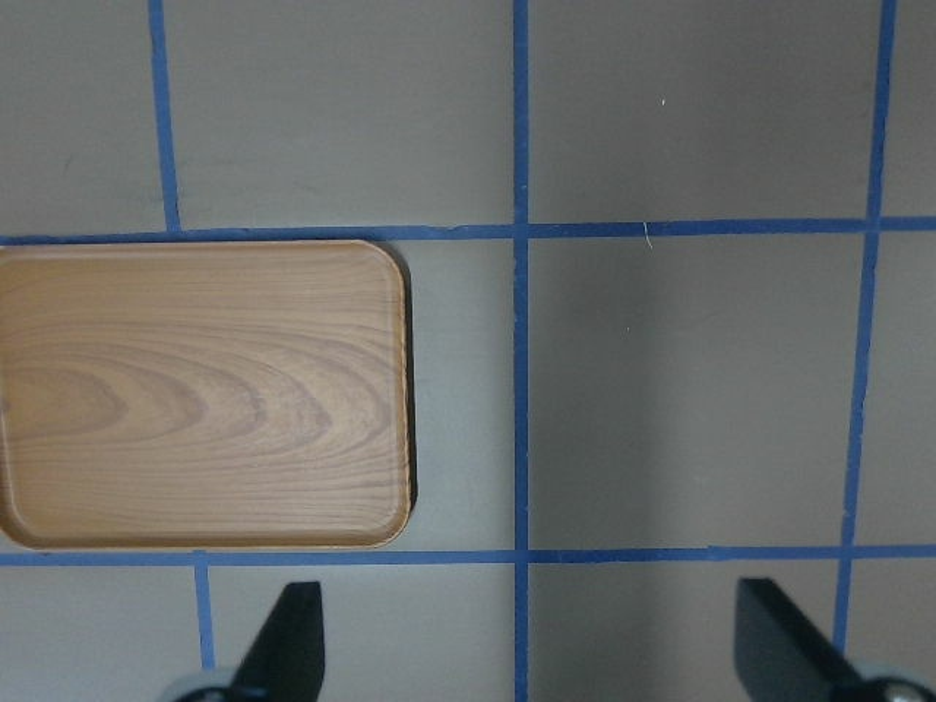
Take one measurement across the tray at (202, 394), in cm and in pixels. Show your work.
True span ≈ 22.5 cm
Edge pixels: (204, 245), (206, 546)
Span in the image = sqrt((206 - 204)^2 + (546 - 245)^2) = 301 px
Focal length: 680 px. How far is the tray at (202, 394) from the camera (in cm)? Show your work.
Depth = focal length * true span / span in the image = 680 * 22.5 / 301 = 50.8 cm
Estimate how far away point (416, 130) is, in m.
0.462
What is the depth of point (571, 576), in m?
0.511
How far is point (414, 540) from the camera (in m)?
0.508
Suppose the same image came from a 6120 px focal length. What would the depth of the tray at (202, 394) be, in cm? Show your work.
Depth = focal length * true span / span in the image = 6120 * 22.5 / 301 = 457.5 cm
